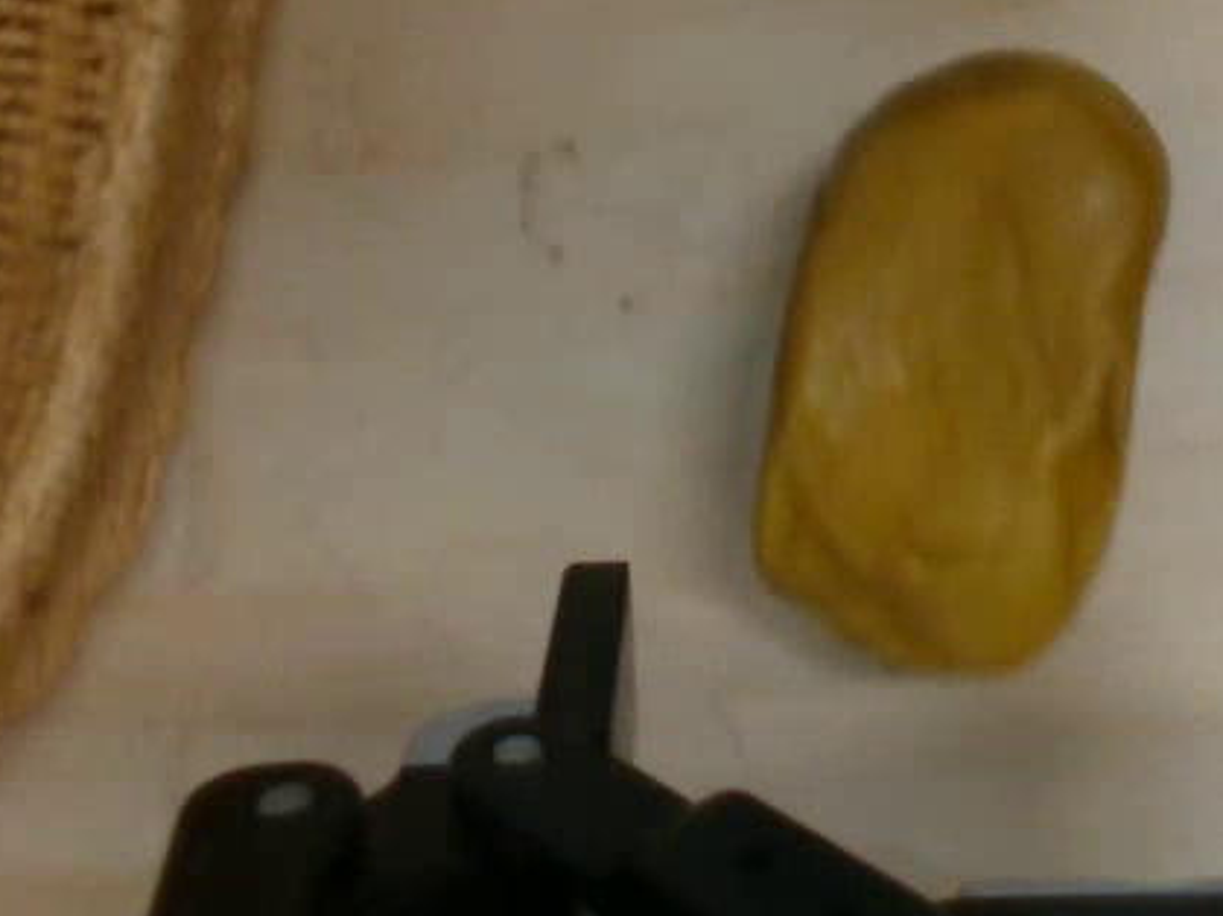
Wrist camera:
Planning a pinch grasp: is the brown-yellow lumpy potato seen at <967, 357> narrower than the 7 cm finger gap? Yes
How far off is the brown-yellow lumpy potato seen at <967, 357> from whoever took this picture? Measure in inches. About 10.2 in
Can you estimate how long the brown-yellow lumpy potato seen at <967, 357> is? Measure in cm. About 9.6 cm
